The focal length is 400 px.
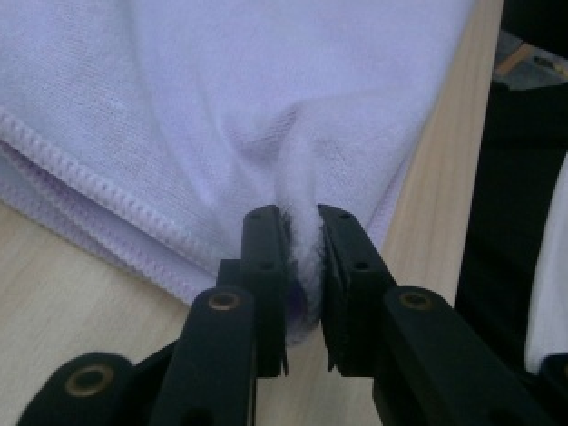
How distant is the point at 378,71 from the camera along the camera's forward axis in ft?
0.598

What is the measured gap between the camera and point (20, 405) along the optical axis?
0.102 metres

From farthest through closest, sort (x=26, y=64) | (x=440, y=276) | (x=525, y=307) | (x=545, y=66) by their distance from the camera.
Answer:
(x=545, y=66)
(x=525, y=307)
(x=440, y=276)
(x=26, y=64)

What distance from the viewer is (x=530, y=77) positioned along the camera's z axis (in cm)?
144.8

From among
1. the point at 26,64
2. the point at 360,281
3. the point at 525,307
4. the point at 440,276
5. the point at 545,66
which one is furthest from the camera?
the point at 545,66

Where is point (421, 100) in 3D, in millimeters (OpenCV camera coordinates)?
(61, -50, 178)

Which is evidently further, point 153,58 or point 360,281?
point 153,58

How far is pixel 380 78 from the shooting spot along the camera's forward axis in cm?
18.1

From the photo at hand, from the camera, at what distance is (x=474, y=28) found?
249mm

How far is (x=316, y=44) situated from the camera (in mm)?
178

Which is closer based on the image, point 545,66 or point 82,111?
point 82,111

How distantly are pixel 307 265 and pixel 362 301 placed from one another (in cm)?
1.9

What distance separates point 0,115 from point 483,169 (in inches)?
11.05

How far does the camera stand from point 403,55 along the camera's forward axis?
191 mm

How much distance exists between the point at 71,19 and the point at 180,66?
39 millimetres

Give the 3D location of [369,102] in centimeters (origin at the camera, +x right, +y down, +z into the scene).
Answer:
(3.5, -4.6, 16.5)

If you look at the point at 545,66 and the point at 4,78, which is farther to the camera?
the point at 545,66

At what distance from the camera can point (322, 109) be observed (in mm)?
151

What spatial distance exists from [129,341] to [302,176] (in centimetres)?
7.0

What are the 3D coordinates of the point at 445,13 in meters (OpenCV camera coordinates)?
(0.087, -0.108, 0.219)

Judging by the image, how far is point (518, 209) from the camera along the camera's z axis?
26.2cm

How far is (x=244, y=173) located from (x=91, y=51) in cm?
6.0
